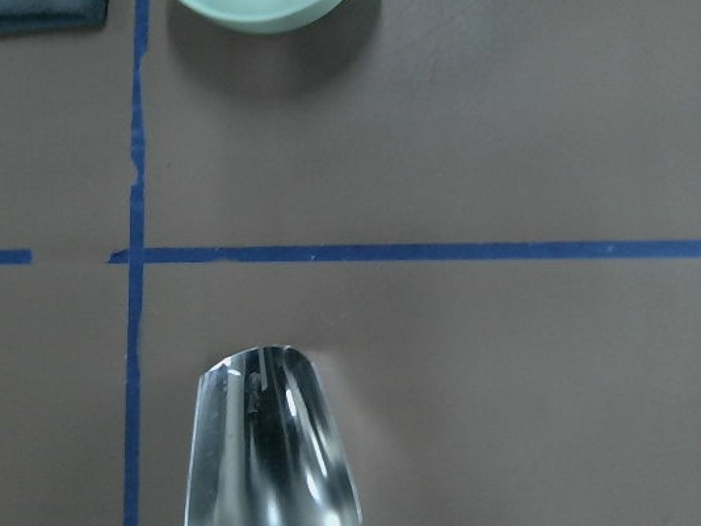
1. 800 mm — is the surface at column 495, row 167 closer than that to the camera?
yes
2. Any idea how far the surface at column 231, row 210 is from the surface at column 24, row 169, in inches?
5.7 in or so.
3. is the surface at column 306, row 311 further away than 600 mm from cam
no
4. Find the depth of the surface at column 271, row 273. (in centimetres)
It's roughly 37.0 cm from the lens.
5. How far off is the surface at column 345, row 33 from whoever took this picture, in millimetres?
Approximately 375 mm.
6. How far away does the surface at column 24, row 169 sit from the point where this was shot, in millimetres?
Depth: 393 mm.
